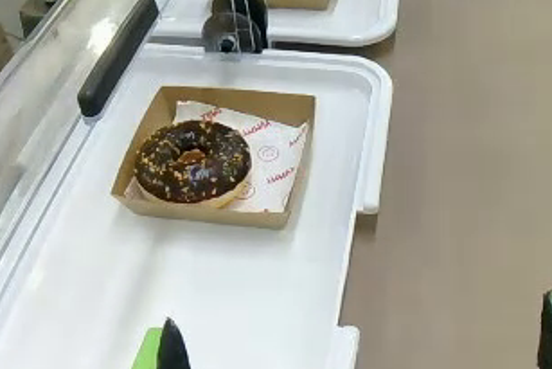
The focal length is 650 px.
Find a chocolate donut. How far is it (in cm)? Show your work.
Position in the image: (191, 162)
Edge pixels: (135, 159), (250, 166)
Size in pixels = √((250 - 135)² + (166 - 159)²) = 115 px
Real size ≈ 9.3 cm
Distance = focal length × real size / size in pixels = 650 × 9.3 / 115 = 52.6 cm
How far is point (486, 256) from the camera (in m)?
0.47
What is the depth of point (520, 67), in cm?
62.6
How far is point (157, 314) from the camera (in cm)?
44.0
